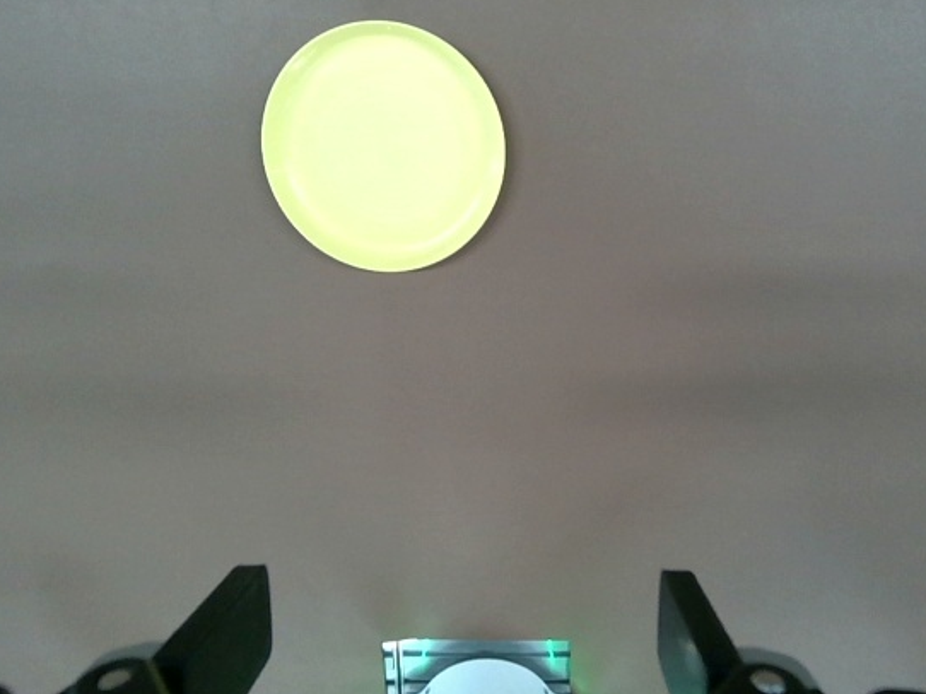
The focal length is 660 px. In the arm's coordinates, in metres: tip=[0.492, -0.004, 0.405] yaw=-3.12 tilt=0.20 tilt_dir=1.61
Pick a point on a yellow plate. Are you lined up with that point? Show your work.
Yellow plate: pixel (383, 147)
Going straight down, the gripper lands at: (493, 268)
Error right in the image ~ -0.083 m
Error up in the image ~ 0.098 m
Image right, in the arm's axes = (cos(yaw), sin(yaw)) = (cos(-3.12), sin(-3.12)) = (-1.000, -0.022)
Image up, in the arm's axes = (-sin(yaw), cos(yaw)) = (0.022, -1.000)
Move = error right * image right + error up * image up = -0.083 * (-1.000, -0.022) + 0.098 * (0.022, -1.000) = (0.085, -0.096) m
Goal = tip + move = (0.492, -0.004) + (0.085, -0.096) = (0.577, -0.100) m
Length of the move = sqrt(0.085**2 + (-0.096)**2) = 0.128 m
Lined up (within 0.02 m)? 0.128 >= 0.02, so no
